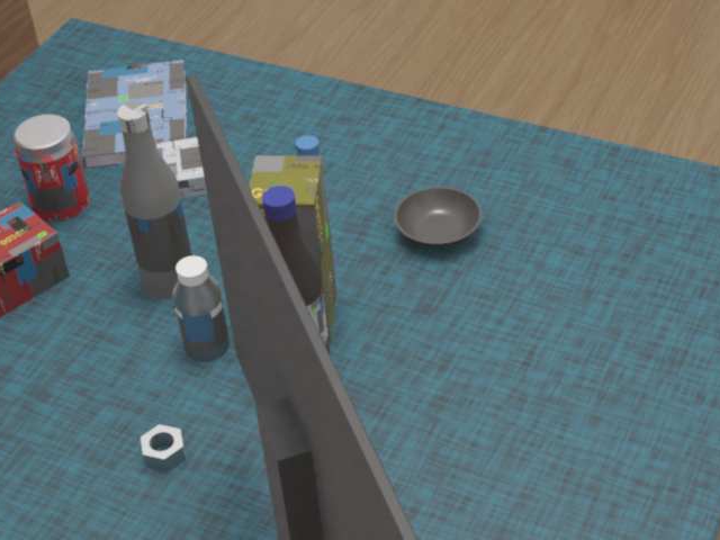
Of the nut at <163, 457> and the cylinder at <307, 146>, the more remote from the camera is the cylinder.
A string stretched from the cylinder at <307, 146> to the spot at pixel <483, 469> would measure 1.7 feet.
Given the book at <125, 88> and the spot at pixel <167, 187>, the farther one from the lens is the book at <125, 88>.
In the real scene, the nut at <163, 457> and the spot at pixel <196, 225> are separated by 1.2 feet, point to point.
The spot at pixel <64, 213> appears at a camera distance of 5.3 feet.
